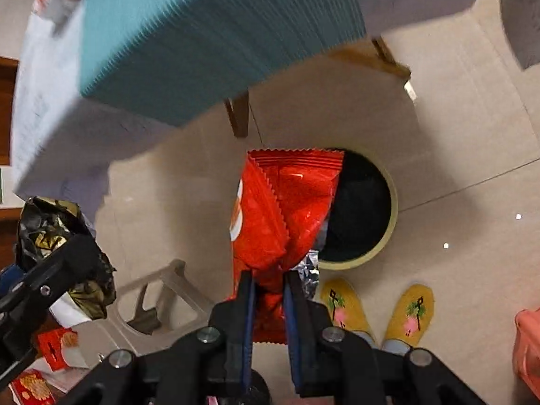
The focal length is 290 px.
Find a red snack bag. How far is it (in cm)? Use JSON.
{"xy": [286, 188], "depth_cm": 12.4}
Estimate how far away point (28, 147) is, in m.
0.250
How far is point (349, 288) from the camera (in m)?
0.715
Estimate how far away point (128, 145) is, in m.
0.300
